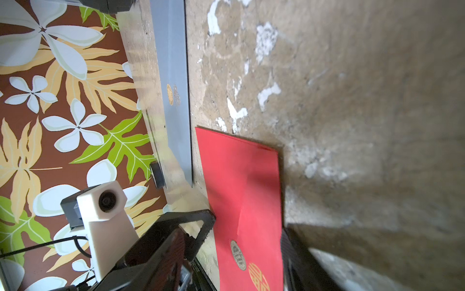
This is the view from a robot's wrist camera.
The envelope seen at (239, 164) — how much sideways and how much up or down to line up in mm? Return JSON. Use signs: + is right and down. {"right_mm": 5, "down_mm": -25}
How far to go forward till I'm level with the envelope seen at (239, 164) in mm? Return JSON. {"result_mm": 35}
